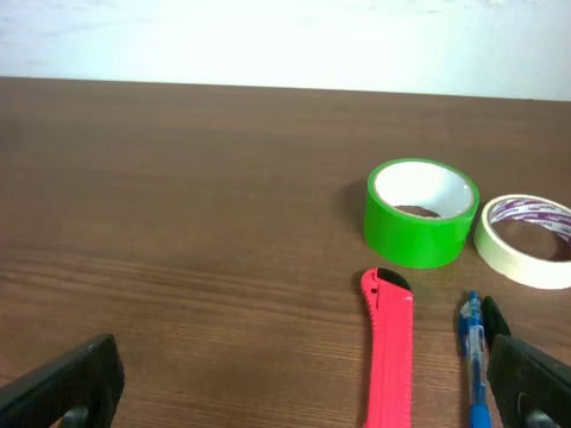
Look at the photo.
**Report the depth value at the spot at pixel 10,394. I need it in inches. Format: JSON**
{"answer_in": 3}

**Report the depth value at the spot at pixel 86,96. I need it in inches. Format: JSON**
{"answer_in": 24}

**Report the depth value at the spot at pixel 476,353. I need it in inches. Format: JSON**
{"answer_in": 10}

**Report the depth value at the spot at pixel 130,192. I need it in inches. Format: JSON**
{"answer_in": 16}

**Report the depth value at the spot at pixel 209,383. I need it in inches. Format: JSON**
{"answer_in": 10}

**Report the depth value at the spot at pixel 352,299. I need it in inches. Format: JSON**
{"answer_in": 11}

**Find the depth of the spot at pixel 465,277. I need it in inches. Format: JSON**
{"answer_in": 12}

